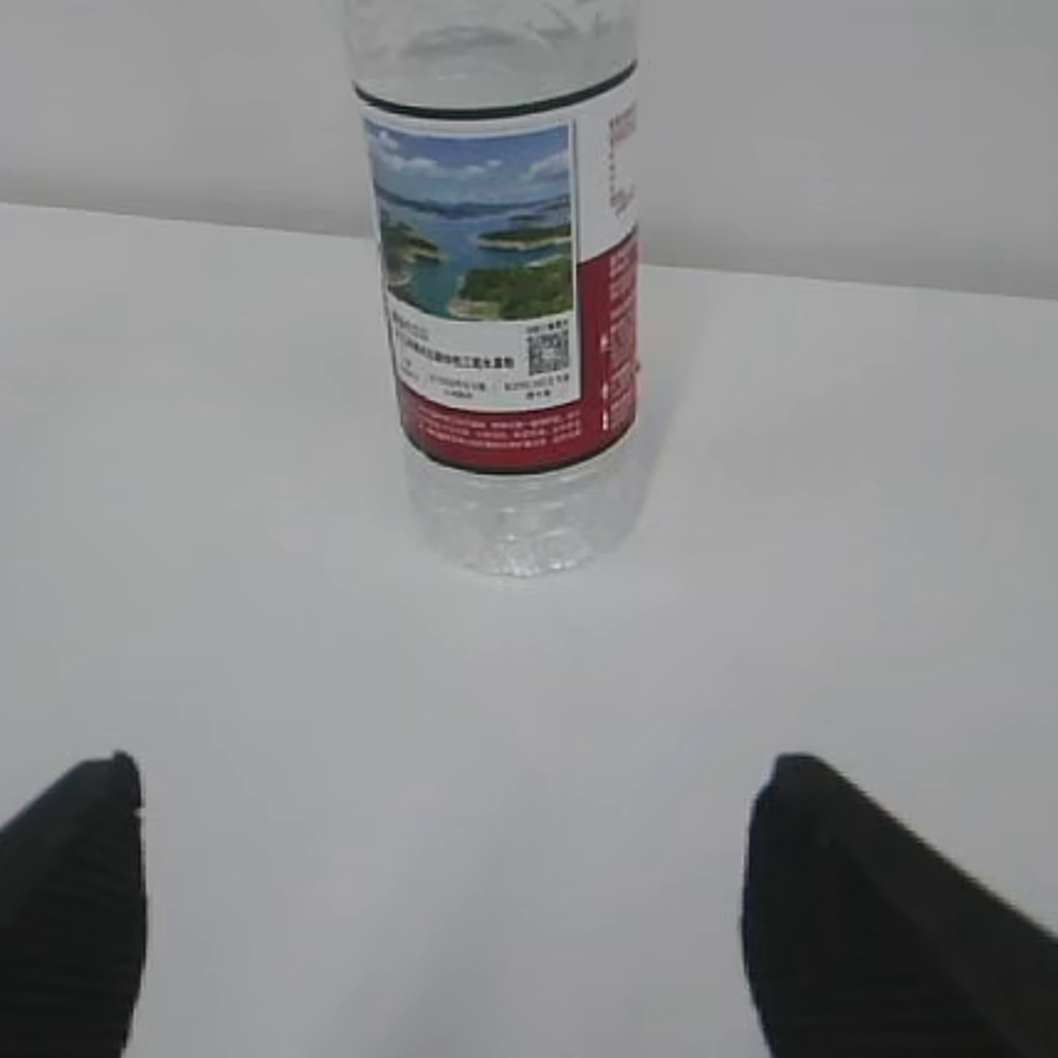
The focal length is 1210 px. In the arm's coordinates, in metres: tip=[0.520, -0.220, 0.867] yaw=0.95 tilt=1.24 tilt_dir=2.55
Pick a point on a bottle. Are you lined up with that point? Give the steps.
Bottle: at (505, 295)
Going straight down, the gripper lands: below the picture
Offset right in the picture ≈ 0.015 m
Offset up in the picture ≈ 0.162 m
Picture right, in the arm's axes = (cos(yaw), sin(yaw)) = (cos(0.95), sin(0.95)) = (0.582, 0.813)
Picture up, in the arm's axes = (-sin(yaw), cos(yaw)) = (-0.813, 0.582)
Move = offset right × picture right + offset up × picture up = 0.015 × (0.582, 0.813) + 0.162 × (-0.813, 0.582) = (-0.123, 0.106) m
Goal = tip + move = (0.520, -0.220) + (-0.123, 0.106) = (0.397, -0.114) m
Distance to move = √((-0.123)² + 0.106²) = 0.162 m
Lined up (within 0.02 m)? 0.162 ≥ 0.02, so no
